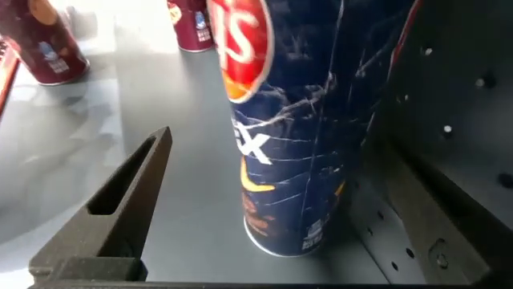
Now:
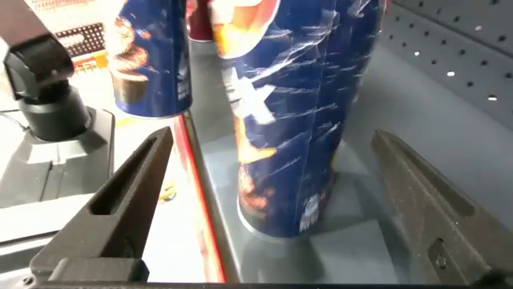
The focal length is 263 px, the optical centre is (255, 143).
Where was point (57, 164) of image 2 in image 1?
out of view
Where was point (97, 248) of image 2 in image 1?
on the gripper
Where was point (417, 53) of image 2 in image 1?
hidden
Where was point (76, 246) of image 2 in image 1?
on the gripper
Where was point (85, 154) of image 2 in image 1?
out of view
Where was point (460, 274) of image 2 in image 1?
on the gripper
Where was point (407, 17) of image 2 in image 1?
hidden
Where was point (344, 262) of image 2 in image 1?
out of view
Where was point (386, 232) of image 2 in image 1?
out of view
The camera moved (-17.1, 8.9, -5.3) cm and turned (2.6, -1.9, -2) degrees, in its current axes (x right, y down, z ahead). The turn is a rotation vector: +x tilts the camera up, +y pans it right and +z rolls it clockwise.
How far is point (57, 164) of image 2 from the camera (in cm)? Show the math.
In image 1: out of view, so can't triangulate
Estimated depth ≈ 38.9 cm
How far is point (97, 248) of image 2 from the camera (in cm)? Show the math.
In image 1: it moves with the camera, so can't triangulate
Estimated depth ≈ 6.6 cm
